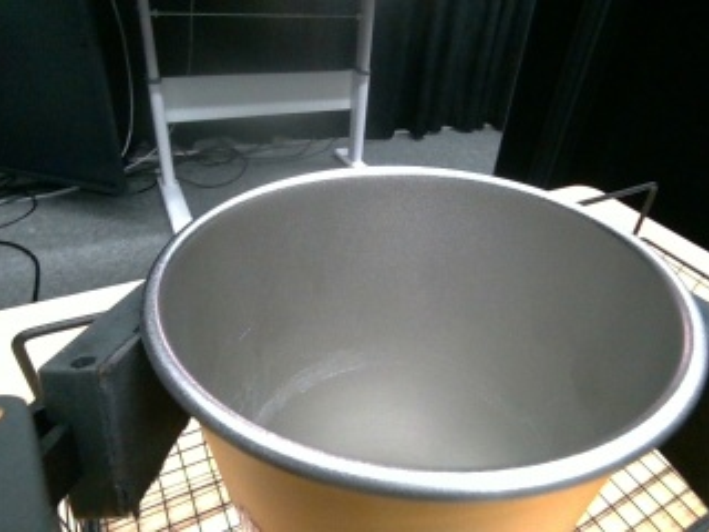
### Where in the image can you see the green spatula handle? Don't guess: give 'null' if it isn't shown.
null

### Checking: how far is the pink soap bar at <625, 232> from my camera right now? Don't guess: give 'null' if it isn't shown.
null

### Give the pixel coordinates of an orange cup. Don't guess: give 'null' if it isn't shown.
<417, 366>

### Point <78, 302> further away than point <313, 136>? Return a boolean.
False

